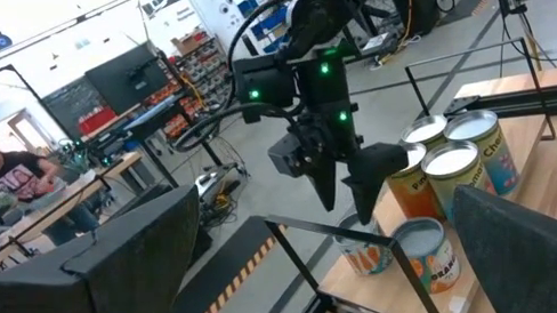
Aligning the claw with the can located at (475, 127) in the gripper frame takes 22 cm to the right and 9 cm down.
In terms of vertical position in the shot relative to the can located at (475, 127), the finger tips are further down.
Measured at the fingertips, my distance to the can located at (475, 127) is 42 cm.
